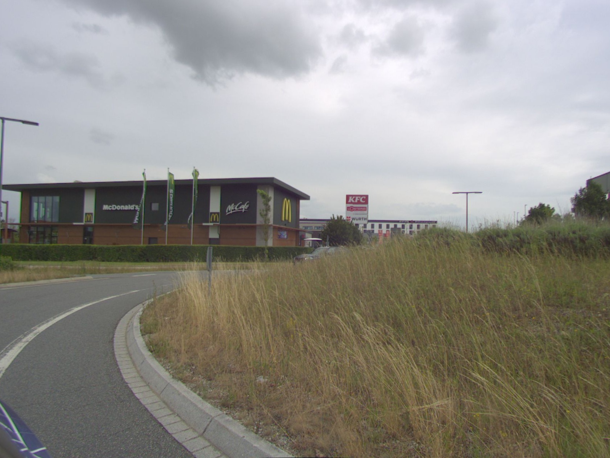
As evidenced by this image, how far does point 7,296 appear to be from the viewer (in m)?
11.4

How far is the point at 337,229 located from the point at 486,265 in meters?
53.2

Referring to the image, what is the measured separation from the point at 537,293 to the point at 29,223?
6532 cm

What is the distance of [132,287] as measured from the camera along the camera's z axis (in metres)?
14.2

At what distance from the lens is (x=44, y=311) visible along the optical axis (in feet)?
28.2

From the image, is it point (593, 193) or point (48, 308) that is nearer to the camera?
point (48, 308)

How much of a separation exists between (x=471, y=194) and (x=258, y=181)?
74.3 feet

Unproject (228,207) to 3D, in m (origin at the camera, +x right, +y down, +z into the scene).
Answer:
(-9.30, -2.63, 46.68)

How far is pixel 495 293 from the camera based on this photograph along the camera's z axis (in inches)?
219

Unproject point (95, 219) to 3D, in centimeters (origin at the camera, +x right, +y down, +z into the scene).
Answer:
(-2823, -126, 5159)

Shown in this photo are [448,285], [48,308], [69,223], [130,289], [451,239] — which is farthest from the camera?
[69,223]

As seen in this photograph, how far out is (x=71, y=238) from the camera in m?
52.6

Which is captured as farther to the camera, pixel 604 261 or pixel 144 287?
pixel 144 287

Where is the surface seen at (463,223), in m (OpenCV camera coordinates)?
(4.65, -0.15, 11.12)

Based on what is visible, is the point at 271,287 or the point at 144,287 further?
the point at 144,287

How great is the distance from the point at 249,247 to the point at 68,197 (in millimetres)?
28038

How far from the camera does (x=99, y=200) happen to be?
2036 inches

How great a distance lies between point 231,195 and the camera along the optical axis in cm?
4673

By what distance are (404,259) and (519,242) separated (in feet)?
8.03

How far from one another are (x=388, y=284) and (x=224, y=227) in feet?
129

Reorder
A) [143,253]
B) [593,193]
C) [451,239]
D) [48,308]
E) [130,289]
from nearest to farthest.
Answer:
[451,239] < [48,308] < [130,289] < [143,253] < [593,193]

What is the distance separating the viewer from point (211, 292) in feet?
35.9

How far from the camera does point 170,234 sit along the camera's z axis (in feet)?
159
